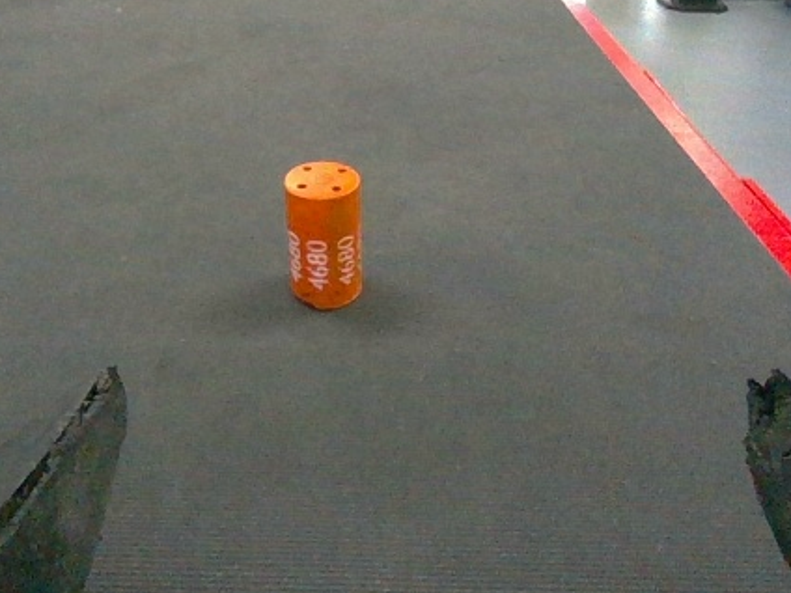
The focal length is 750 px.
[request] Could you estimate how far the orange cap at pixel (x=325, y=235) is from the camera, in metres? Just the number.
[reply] 0.425
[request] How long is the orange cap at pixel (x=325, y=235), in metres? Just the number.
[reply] 0.089
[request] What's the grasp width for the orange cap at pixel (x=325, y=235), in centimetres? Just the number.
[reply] 4.2
